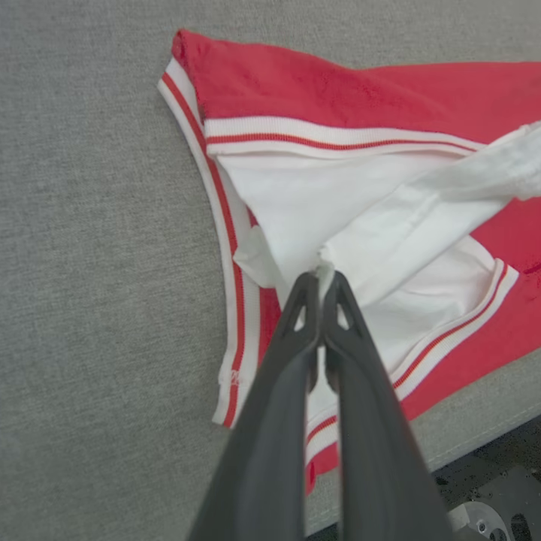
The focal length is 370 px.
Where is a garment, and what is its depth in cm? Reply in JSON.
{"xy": [289, 119], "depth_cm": 17.3}
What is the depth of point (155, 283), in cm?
15.9
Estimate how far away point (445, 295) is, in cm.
18.5
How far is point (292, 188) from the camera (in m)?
0.165
